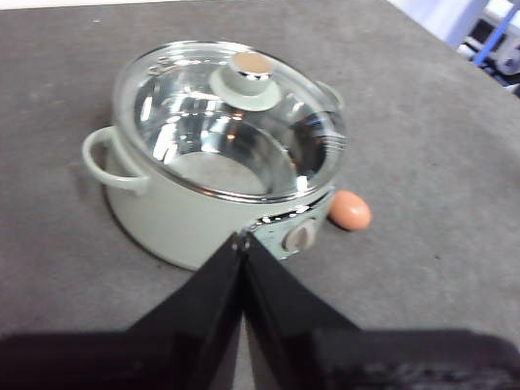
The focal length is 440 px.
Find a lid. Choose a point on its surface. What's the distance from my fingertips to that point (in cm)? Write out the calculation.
Where the fingertips would meet: pixel (241, 247), depth ≈ 13.3 cm
Lid: pixel (222, 143), depth ≈ 56.2 cm
Forward = object depth - fingertip depth = 56.2 - 13.3 = 42.9 cm
Right of the fingertips ≈ -2.4 cm
Down from the fingertips ≈ -4.6 cm
Total distance = √(forward² + right² + down²) = √(42.9² + (-2.4)² + (-4.6)²) = 43.2 cm
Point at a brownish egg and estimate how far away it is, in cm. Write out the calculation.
Location: (349, 211)
Edges: (343, 226), (358, 196)
Size in the image = √((358 - 343)² + (226 - 196)²) = 34 px
Physical size ≈ 4.2 cm
Depth = focal length × physical size / size in the image = 440 × 4.2 / 34 = 54.4 cm
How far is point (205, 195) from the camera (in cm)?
36.3
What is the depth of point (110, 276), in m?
0.437
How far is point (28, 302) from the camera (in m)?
0.401
